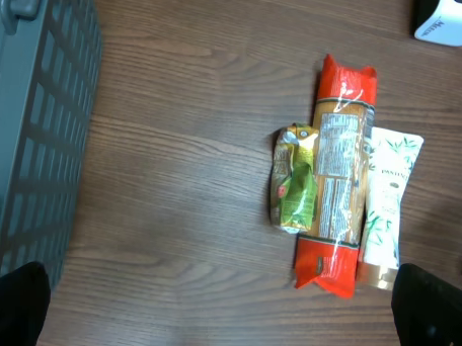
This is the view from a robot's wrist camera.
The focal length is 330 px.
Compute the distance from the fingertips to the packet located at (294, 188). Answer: ~12.2 inches
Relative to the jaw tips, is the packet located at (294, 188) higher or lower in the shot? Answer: higher
